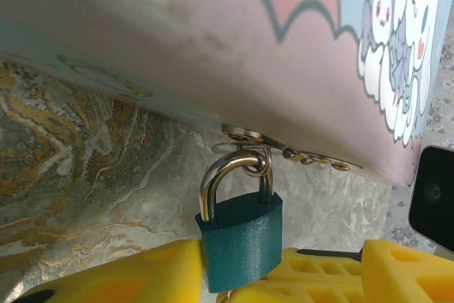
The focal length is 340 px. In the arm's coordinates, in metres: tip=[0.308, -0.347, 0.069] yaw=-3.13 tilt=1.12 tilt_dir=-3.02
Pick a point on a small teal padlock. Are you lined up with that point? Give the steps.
Small teal padlock: at (241, 240)
Spot straight below the gripper: (144, 208)
Error right in the image ≈ -0.005 m (measured parallel to the ground, though from here the point appears right of the landing spot)
Error up in the image ≈ 0.006 m (measured parallel to the ground, though from here the point appears below the landing spot)
Image right, in the arm's axes = (cos(yaw), sin(yaw)) = (cos(-3.13), sin(-3.13)) = (-1.000, -0.012)
Image up, in the arm's axes = (-sin(yaw), cos(yaw)) = (0.012, -1.000)
Move = error right * image right + error up * image up = -0.005 * (-1.000, -0.012) + 0.006 * (0.012, -1.000) = (0.005, -0.006) m
Goal = tip + move = (0.308, -0.347) + (0.005, -0.006) = (0.313, -0.353) m
Distance to move = sqrt(0.005^2 + (-0.006)^2) = 0.008 m
Lined up (within 0.02 m)? 0.008 < 0.02, so yes
